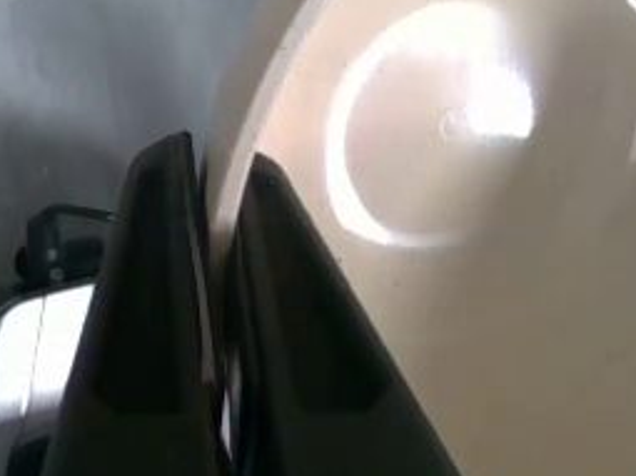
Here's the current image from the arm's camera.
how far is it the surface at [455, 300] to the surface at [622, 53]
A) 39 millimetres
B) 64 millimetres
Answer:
B
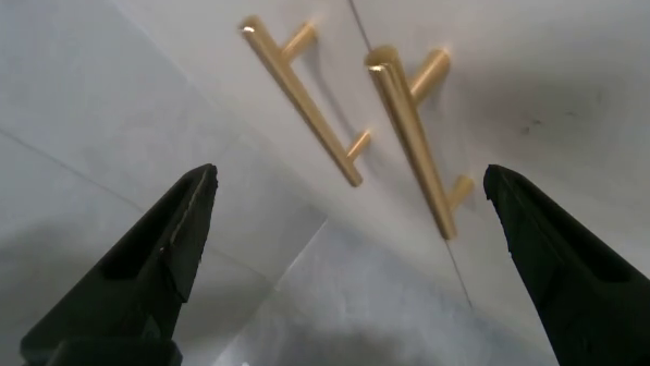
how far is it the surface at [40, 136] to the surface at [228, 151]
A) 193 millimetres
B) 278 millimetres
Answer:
B
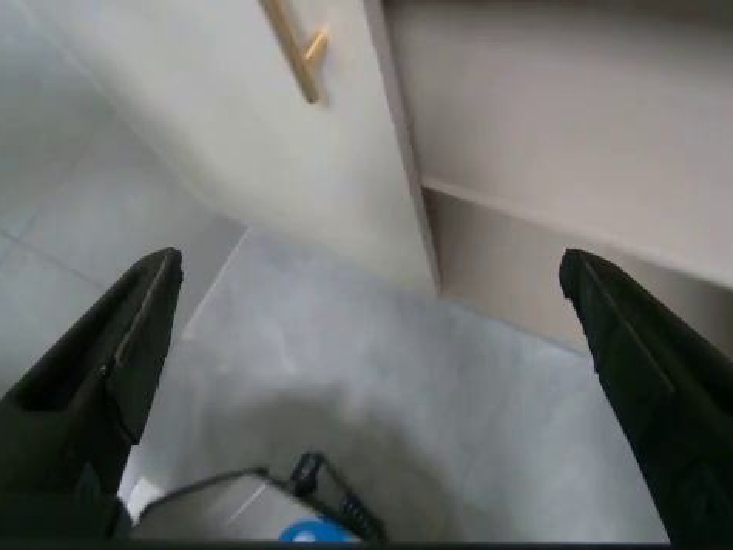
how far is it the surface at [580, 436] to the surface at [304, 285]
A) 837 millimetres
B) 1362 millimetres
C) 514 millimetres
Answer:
C
